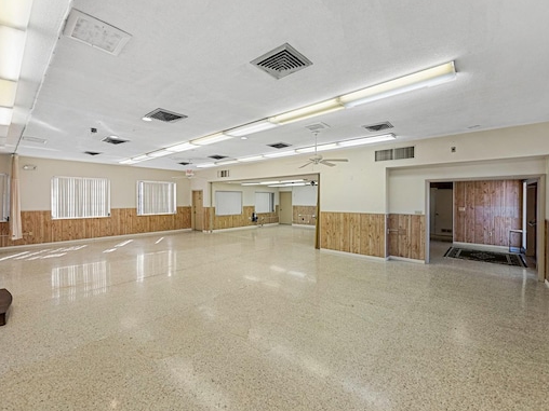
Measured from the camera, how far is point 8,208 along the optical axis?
22.6ft

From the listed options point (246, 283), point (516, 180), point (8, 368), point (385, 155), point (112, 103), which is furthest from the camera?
point (516, 180)

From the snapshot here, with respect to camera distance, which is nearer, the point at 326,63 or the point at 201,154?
the point at 326,63

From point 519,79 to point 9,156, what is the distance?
10.9 meters

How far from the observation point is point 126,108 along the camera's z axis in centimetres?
357

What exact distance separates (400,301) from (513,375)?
159 cm

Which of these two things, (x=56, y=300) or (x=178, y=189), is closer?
(x=56, y=300)

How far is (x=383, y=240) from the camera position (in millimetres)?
6538

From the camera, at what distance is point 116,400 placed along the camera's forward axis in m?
1.80

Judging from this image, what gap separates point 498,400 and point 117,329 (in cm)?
351

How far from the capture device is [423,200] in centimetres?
637

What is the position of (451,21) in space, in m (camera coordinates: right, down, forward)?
(1.28, -1.35, 2.02)

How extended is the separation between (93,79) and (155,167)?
788cm

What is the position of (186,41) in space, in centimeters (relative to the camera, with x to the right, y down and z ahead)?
(-74, -136, 213)

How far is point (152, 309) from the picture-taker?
11.0 ft

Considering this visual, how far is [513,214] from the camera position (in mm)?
7943

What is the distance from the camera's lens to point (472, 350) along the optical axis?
8.78 ft

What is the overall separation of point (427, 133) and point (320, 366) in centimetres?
487

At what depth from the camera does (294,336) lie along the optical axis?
2814 millimetres

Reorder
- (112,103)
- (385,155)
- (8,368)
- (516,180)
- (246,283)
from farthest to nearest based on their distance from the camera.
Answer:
(516,180) > (385,155) > (246,283) > (112,103) > (8,368)

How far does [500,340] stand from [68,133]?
7.18 meters

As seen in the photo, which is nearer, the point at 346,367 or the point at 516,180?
the point at 346,367

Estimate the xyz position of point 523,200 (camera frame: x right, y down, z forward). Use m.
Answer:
(6.88, -0.14, 7.77)
